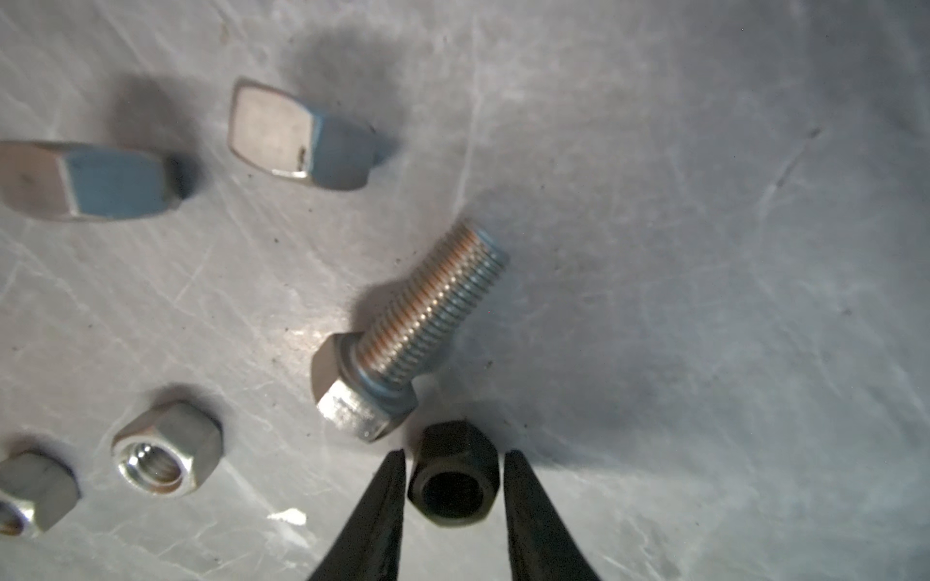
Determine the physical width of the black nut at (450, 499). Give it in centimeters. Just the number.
2.3

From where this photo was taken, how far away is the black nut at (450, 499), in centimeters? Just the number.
9.3

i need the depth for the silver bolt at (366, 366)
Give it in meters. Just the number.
0.072

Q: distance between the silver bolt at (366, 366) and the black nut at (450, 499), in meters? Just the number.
0.049

